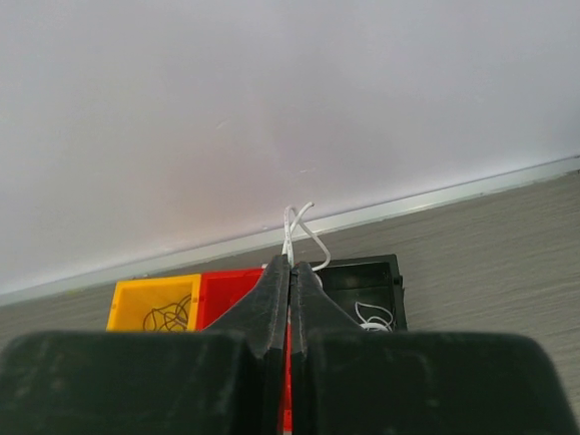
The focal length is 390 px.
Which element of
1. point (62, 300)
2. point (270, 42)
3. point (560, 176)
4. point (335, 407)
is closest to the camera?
point (335, 407)

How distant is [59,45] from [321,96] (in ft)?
0.797

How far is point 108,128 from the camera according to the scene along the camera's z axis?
0.413 m

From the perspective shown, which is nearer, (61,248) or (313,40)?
(313,40)

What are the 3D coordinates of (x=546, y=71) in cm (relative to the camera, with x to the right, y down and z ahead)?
(28.4, -16.2, 42.7)

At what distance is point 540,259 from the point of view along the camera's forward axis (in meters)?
0.490

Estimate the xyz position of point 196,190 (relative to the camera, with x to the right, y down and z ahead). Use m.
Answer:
(-0.122, -0.035, 0.517)

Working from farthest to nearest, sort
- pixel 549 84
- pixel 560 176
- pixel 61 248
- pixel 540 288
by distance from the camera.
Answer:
pixel 61 248 > pixel 560 176 > pixel 540 288 > pixel 549 84

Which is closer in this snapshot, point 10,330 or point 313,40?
point 313,40

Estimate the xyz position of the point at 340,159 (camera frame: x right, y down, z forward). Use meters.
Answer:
(0.064, -0.074, 0.504)

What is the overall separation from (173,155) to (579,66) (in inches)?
18.38

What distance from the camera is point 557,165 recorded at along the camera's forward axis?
55.6 centimetres

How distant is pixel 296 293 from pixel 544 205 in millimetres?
545

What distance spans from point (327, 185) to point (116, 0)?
1.071ft

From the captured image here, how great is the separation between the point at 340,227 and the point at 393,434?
55.9 centimetres

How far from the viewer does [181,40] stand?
1.131ft

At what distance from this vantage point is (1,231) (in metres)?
0.529

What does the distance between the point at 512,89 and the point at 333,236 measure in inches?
11.44

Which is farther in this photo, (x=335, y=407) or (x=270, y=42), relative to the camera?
(x=270, y=42)

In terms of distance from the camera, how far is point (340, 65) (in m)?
0.387

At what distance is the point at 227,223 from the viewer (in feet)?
1.930

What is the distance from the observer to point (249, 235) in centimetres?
61.8

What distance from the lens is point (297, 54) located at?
371 mm
